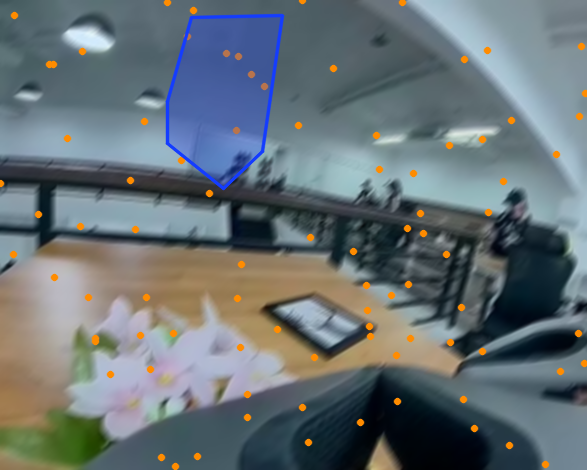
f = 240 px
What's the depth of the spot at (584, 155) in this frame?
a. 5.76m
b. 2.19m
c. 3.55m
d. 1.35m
b. 2.19m
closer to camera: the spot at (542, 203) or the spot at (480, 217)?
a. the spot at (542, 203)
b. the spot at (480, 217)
a. the spot at (542, 203)
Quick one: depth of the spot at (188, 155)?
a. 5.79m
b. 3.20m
a. 5.79m
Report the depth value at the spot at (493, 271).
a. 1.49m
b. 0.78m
a. 1.49m
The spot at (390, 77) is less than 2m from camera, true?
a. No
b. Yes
a. No
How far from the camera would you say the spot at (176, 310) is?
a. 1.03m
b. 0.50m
b. 0.50m
